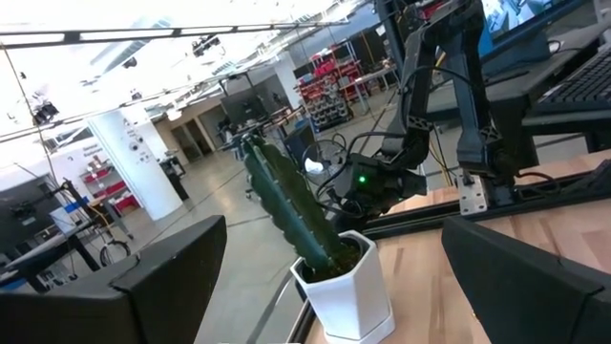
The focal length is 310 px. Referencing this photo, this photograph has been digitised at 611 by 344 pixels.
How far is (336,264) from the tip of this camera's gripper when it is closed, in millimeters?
369

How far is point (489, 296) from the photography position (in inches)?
3.30

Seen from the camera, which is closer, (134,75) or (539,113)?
(539,113)

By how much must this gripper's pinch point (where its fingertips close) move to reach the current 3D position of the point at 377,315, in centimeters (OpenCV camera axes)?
(9.6, 19.6, 36.1)

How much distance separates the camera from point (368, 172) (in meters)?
0.506

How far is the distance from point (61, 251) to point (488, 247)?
11.072ft

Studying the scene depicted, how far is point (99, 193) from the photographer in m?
5.219

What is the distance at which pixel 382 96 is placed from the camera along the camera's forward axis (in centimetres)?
545.4

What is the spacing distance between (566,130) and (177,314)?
95.2 centimetres

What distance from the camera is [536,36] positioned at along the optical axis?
3.067ft

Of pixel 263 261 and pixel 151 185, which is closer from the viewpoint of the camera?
pixel 263 261

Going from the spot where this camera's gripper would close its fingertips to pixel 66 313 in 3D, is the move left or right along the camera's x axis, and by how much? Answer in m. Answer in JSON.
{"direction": "left", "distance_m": 0.046}

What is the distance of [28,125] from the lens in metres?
3.868

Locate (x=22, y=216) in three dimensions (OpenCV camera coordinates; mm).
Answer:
(-2309, 335, 2471)

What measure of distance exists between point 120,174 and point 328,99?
12.454 ft

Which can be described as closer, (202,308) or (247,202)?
(202,308)

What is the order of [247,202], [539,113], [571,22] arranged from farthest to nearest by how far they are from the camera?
[247,202] > [571,22] > [539,113]

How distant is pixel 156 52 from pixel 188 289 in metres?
6.171

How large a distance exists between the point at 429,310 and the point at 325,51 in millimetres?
5444

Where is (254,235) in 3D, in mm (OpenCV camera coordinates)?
(-595, 670, 3422)

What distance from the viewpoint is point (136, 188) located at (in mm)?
5211

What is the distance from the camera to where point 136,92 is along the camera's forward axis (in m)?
5.232

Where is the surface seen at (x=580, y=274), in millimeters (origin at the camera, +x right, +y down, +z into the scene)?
(58, 21, 65)

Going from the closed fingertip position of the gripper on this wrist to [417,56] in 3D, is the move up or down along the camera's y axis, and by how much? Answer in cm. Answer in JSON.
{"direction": "up", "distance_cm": 21.5}

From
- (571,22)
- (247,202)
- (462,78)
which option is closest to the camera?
(462,78)

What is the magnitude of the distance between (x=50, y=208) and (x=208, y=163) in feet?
10.858

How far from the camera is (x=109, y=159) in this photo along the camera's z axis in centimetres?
510.5
